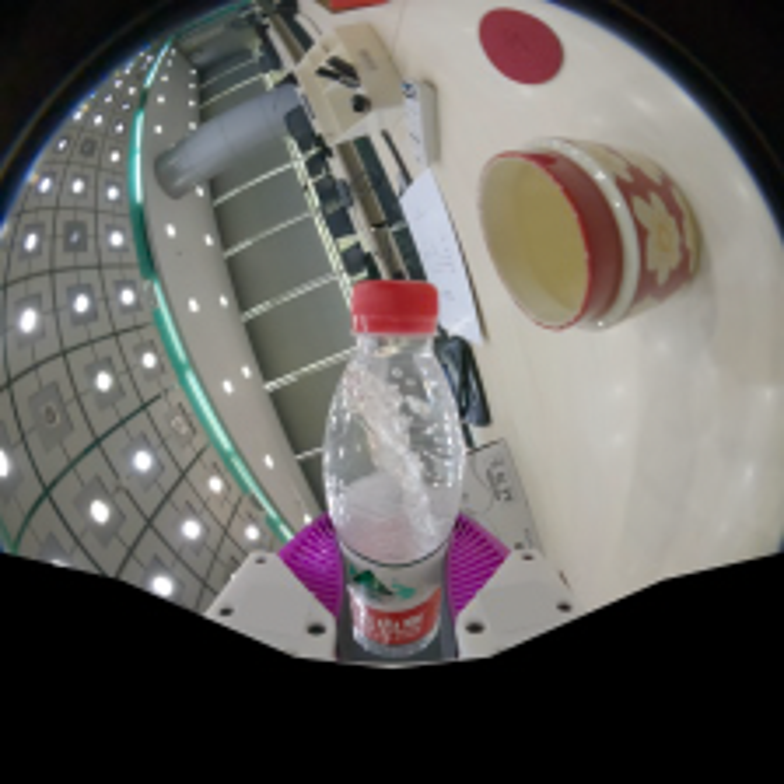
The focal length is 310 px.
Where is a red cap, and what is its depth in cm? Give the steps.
Location: (397, 313)
Edge pixels: (393, 281), (393, 334)
Size in pixels = 334 - 281 = 53 px
Real size ≈ 1.7 cm
Depth = focal length * real size / size in pixels = 310 * 1.7 / 53 = 9.9 cm
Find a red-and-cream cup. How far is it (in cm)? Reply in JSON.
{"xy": [568, 229], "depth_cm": 7.8}
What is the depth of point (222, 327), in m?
3.94
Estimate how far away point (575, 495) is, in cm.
31.9
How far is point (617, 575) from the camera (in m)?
0.22
